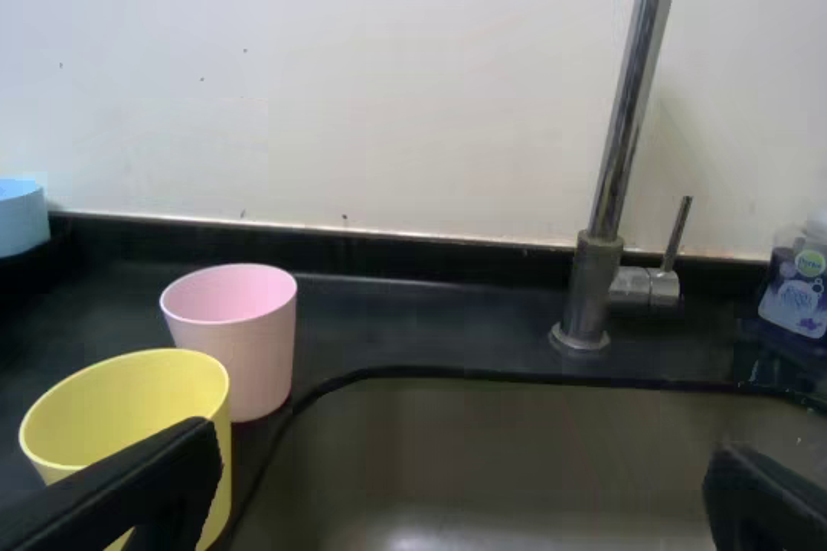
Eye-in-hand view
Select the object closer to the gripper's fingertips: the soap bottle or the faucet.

the faucet

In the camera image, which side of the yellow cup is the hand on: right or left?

right

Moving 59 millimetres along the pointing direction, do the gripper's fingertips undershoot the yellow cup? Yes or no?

yes

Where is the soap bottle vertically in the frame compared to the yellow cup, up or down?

up

